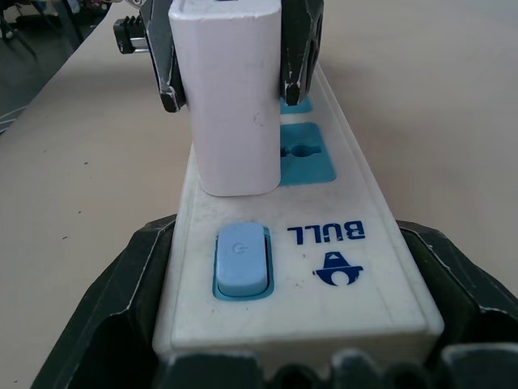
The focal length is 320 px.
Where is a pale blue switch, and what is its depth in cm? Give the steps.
Pixel: (241, 267)
Endpoints: (216, 259), (266, 259)
Apparent size = 266 - 216 = 50 px
Actual size ~ 1.1 cm
Distance = focal length * actual size / apparent size = 320 * 1.1 / 50 = 7.0 cm
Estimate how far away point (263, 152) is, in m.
0.085
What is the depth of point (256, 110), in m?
0.078
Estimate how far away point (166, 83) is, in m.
0.075
